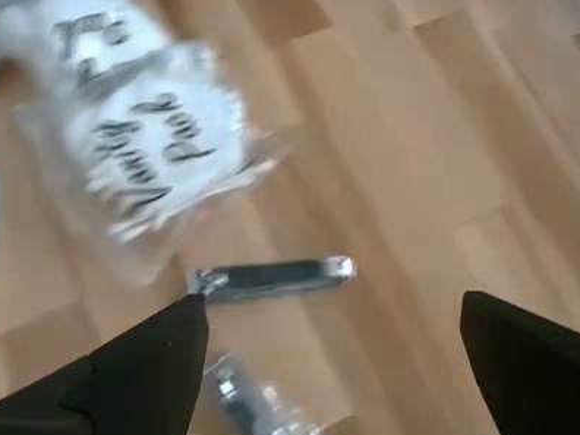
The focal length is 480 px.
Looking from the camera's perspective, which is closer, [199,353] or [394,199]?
[199,353]

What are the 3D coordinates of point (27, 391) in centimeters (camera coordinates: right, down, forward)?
(-3.5, 2.3, 6.3)

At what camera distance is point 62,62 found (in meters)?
0.223

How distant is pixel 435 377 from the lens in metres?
0.221

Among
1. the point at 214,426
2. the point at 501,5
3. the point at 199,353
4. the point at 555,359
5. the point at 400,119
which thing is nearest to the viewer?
the point at 555,359

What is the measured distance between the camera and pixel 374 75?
271 mm

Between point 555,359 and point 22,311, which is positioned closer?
point 555,359

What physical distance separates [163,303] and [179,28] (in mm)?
155

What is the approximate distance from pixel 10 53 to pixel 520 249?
273 mm

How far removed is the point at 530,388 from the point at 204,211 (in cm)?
18.4

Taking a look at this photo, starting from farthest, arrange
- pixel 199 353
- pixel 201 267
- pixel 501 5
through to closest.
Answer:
pixel 501 5 → pixel 201 267 → pixel 199 353

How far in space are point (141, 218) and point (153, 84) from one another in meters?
0.062

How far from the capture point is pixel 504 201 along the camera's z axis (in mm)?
252

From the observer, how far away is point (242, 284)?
22.1cm

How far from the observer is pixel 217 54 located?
268mm

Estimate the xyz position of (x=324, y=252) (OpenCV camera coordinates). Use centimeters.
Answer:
(1.7, 1.8, 23.7)

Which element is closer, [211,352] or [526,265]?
[211,352]

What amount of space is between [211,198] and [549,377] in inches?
7.44

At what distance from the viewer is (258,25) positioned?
0.276 m

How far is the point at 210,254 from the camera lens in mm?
233

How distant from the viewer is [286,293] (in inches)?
9.03

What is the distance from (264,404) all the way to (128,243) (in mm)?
100

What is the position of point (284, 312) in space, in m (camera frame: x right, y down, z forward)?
(-0.002, 0.046, 0.227)
